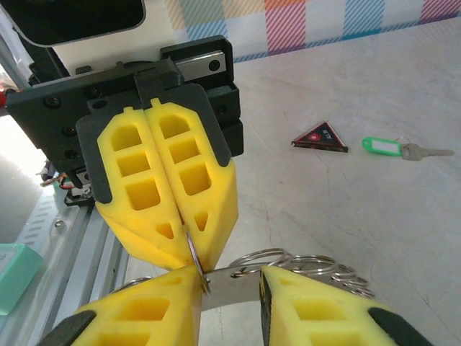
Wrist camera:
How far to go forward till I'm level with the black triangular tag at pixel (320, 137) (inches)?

It's 11.1 inches.

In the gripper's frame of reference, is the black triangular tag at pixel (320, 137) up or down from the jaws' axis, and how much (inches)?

The gripper should go 1.8 inches down.

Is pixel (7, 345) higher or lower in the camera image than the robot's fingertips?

In the camera image, pixel (7, 345) appears lower than the robot's fingertips.

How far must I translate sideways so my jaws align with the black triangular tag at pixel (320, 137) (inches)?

4.7 inches to the right, more or less.

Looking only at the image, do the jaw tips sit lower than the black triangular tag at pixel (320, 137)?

Yes.

